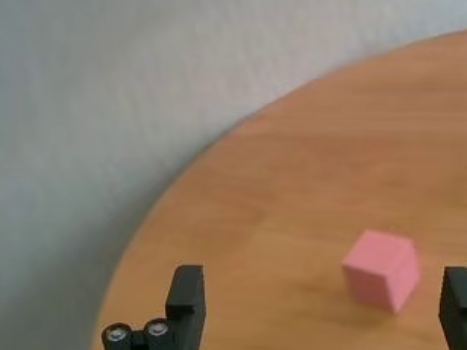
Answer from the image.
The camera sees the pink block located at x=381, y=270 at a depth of 32 cm.
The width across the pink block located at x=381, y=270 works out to 4 cm.
